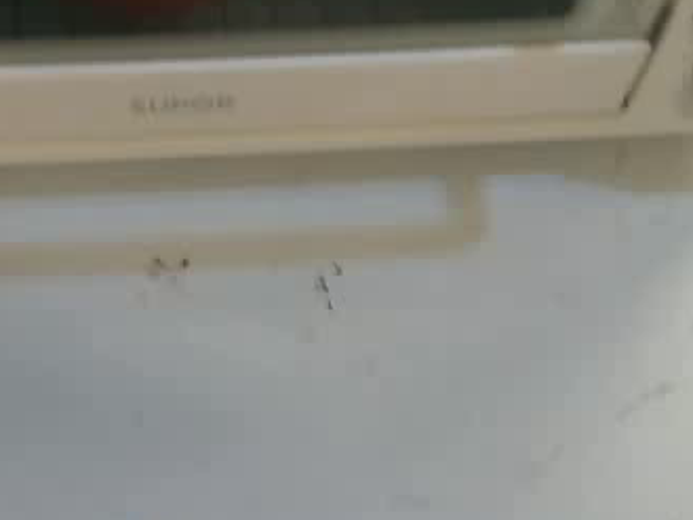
Query: Guess how far the cream toaster oven located at (188, 70) is from the lens. I need it in millimetres. Just the number.
Result: 522
Query: Roughly how far is pixel (140, 36) from pixel (93, 243) in the actual scene in millimetres? Just the number.
Result: 104
Query: Please compute the straight-line distance between the cream toaster oven located at (188, 70) and pixel (422, 514). I need it in millimetres. Just the number.
Result: 203
Query: What distance separates pixel (47, 97) from the camera in millimetres? Just the number.
Result: 521
